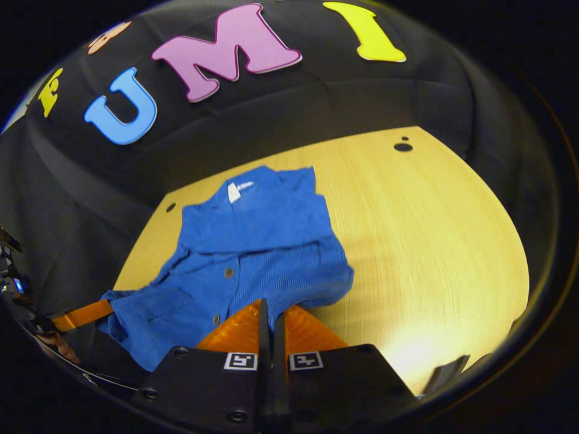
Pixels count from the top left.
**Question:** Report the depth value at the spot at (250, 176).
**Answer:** 585 mm

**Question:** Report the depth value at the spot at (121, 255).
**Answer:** 705 mm

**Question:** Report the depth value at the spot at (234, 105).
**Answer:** 465 mm

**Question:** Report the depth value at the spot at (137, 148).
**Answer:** 526 mm

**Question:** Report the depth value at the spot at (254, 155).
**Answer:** 653 mm

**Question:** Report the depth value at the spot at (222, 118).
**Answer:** 501 mm

